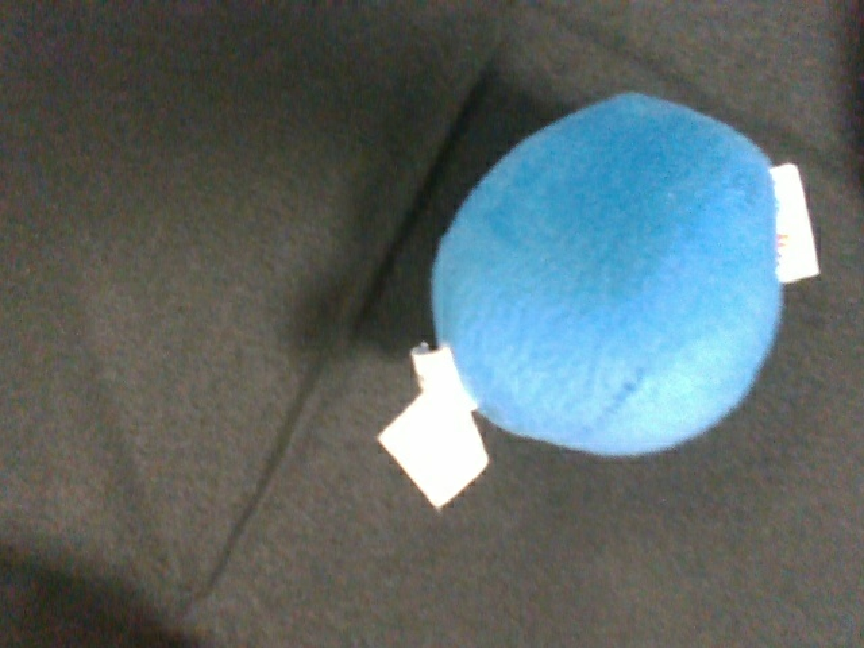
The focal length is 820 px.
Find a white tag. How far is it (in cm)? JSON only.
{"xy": [797, 246], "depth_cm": 17.8}
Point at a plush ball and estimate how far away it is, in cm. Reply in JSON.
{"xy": [608, 300], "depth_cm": 13.7}
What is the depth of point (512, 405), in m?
0.150
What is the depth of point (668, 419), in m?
0.147
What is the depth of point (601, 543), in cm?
20.0
